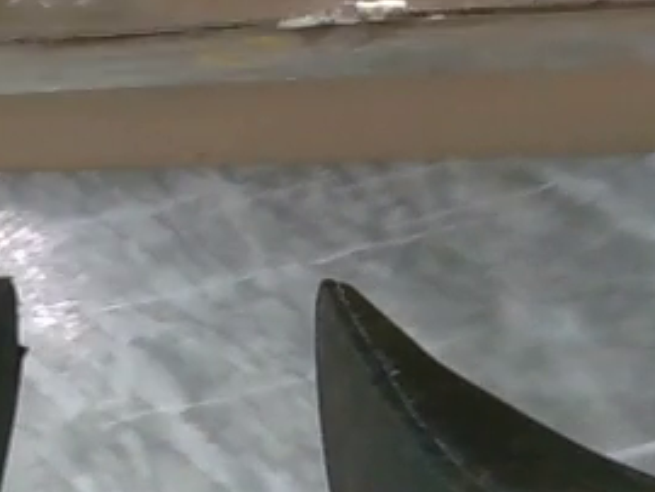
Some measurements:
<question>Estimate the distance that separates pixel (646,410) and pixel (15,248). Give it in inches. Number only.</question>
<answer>7.8</answer>
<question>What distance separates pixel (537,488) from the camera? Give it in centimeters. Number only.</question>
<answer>7.6</answer>
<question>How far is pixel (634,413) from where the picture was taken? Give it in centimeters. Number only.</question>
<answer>29.1</answer>
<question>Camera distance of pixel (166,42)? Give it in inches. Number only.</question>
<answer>4.5</answer>
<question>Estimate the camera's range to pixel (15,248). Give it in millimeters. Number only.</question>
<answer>304</answer>
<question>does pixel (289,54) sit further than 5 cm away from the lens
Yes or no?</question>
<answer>yes</answer>
